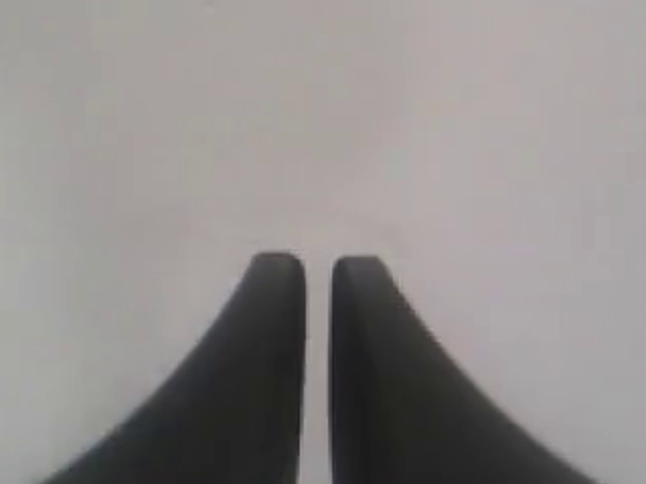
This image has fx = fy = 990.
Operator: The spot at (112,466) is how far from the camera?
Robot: Maybe 7.7 cm.
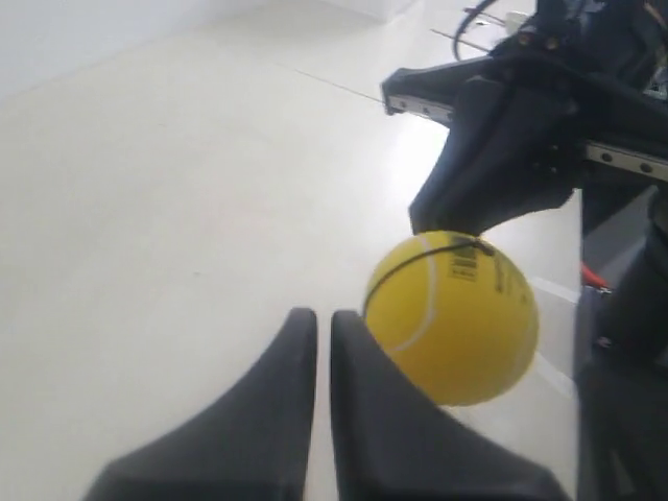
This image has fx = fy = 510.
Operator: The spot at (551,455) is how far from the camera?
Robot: Maybe 40.6 cm.
